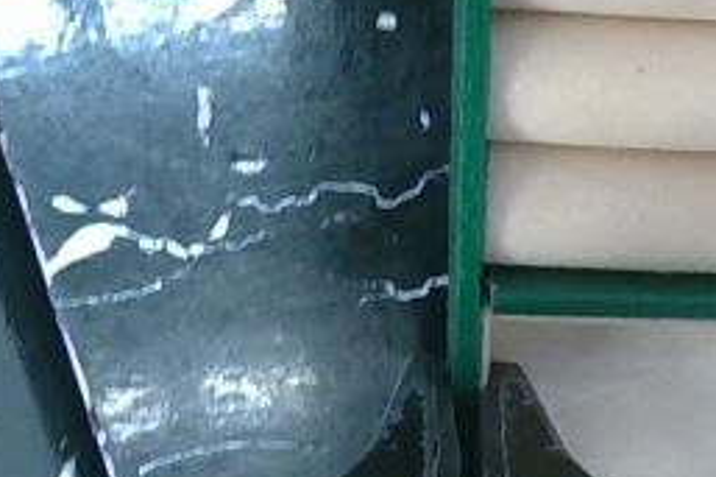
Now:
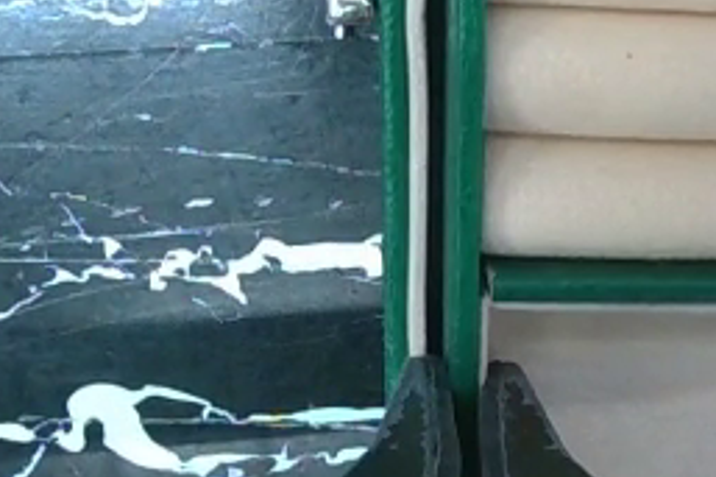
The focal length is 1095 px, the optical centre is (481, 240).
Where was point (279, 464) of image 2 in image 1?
out of view
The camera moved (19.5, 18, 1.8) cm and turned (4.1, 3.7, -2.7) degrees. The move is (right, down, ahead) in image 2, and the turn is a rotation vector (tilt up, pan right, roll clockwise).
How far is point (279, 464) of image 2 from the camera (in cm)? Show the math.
Same point in image 1: out of view, so can't triangulate
Depth by eye ≈ 22.9 cm
